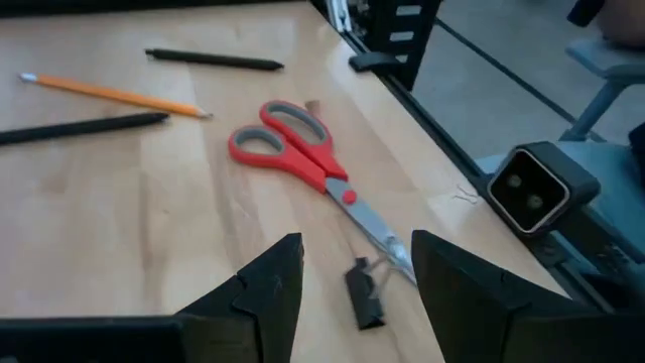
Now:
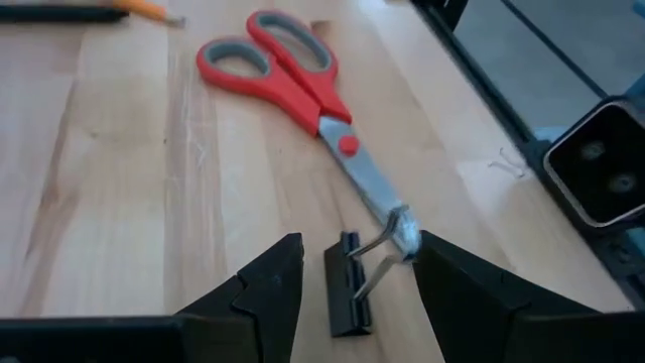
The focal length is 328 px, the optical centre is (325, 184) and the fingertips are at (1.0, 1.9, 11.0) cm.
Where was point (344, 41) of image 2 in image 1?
[332, 115]
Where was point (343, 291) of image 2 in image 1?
[361, 297]
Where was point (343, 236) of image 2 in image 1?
[357, 261]
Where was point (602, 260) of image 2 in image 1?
[535, 255]
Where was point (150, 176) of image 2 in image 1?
[213, 236]
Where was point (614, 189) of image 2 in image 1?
[531, 205]
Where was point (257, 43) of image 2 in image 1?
[270, 128]
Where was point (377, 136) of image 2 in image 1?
[369, 187]
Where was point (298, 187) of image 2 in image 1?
[318, 231]
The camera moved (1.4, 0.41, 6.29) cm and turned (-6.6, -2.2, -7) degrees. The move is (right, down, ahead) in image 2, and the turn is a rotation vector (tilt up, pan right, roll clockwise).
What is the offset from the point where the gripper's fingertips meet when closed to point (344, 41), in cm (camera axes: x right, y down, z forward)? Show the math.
Match in image 1: (332, 115)
Lens distortion: small
With the camera's turn undone = (332, 115) rotated by (6.6, 2.2, 7) degrees = (356, 77)
Shift in y = 77 - 41 = 36 px
Pixels from centre = 77 - 184 = -107 px
Depth = (focal length * move down - pixels from centre * move ahead) / shift = (328 * 0.41 - (-107) * 6.29) / 36 = (134.48 - (-673.03)) / 36 = 807.51 / 36 = 22.4 cm
Right of the camera = (x - centre x) * depth / focal length = (344 - 325) * 22.4 / 328 = 1.3 cm
Down from the camera = (y - centre y) * depth / focal length = (41 - 184) * 22.4 / 328 = -9.8 cm
From the fingertips = (right, down, depth) - fingertips = (1.3, -9.8, 22.4) - (1.0, 1.9, 11.0) = (0.3, -11.7, 11.4) cm
Between the fingers? no
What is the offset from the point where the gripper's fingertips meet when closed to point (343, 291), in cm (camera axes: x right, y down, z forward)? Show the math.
Match in image 1: (361, 297)
Lens distortion: small
With the camera's turn undone = (361, 297) rotated by (6.6, 2.2, 7) degrees = (361, 261)
Shift in y = 261 - 291 = -30 px
Pixels from centre = 261 - 184 = 77 px
Depth = (focal length * move down - pixels from centre * move ahead) / shift = (328 * 0.41 - 77 * 6.29) / (-30) = (134.48 - 484.33) / (-30) = -349.85 / (-30) = 11.7 cm
Right of the camera = (x - centre x) * depth / focal length = (343 - 325) * 11.7 / 328 = 0.6 cm
Down from the camera = (y - centre y) * depth / focal length = (291 - 184) * 11.7 / 328 = 3.8 cm
From the fingertips = (right, down, depth) - fingertips = (0.6, 3.8, 11.7) - (1.0, 1.9, 11.0) = (-0.4, 1.9, 0.7) cm
Between the fingers? no
